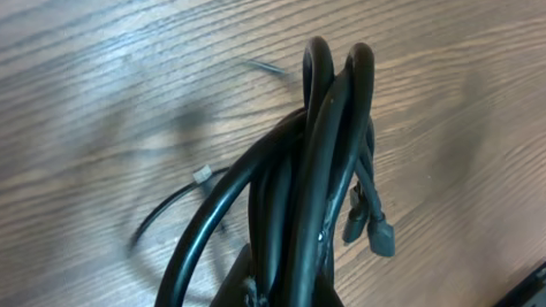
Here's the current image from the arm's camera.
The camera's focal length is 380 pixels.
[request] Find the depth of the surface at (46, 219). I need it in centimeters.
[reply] The camera is 25.9 centimeters from the surface at (46, 219).
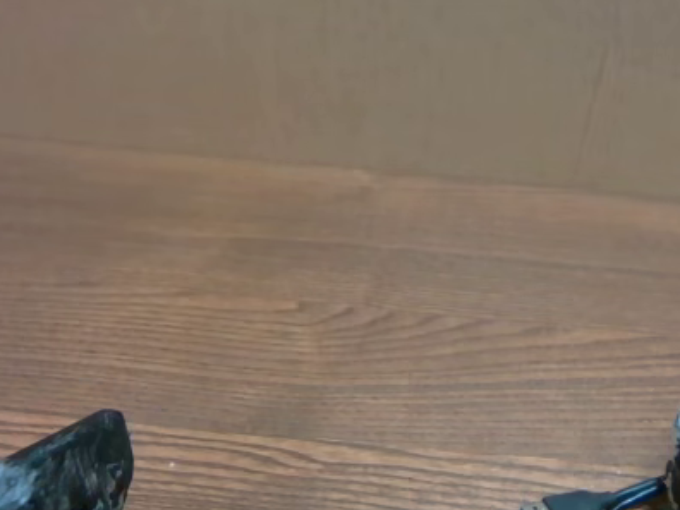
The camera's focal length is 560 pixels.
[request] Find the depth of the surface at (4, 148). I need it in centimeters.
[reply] The camera is 65.1 centimeters from the surface at (4, 148).
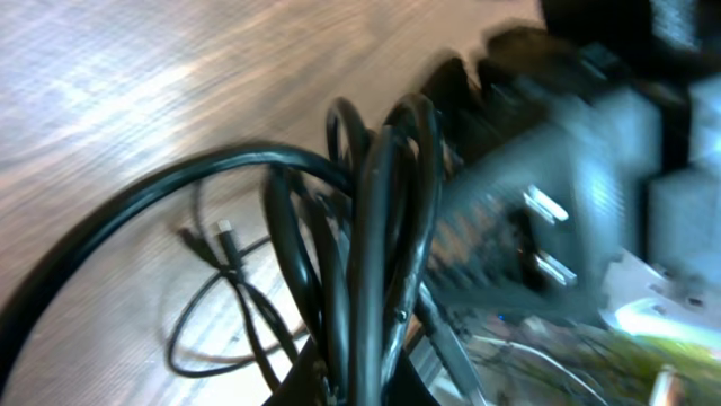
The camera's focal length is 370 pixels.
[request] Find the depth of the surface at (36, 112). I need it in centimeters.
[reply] The camera is 22.6 centimeters from the surface at (36, 112).
